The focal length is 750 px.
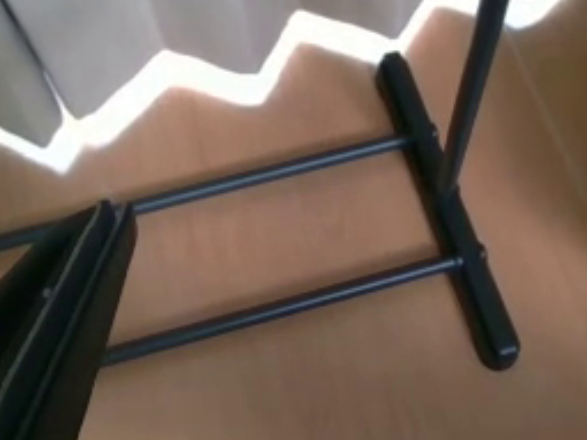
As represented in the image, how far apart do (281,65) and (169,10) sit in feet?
0.546

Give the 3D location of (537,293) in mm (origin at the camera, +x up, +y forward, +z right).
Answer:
(-81, 814, 271)

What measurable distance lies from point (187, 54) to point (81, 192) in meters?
0.206

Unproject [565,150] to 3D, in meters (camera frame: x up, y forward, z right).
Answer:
(0.084, 0.898, 0.331)

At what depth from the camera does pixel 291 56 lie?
0.975 metres

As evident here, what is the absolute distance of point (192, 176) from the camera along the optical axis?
0.903m

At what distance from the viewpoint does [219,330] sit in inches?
31.66

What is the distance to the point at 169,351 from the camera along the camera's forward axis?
2.650ft

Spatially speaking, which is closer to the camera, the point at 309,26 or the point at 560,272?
the point at 560,272

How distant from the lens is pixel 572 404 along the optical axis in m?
0.757

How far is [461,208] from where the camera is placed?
83.7cm

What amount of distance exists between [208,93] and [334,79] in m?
0.158

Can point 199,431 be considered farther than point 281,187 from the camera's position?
No

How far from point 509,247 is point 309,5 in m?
0.378

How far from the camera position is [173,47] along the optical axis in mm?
924

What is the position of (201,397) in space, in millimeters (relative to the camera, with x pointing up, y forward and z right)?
(-183, 782, -92)

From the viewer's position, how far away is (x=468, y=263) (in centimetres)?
80.3

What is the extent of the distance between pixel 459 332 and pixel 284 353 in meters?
0.188

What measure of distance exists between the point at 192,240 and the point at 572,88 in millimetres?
509

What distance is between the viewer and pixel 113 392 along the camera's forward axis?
789 millimetres
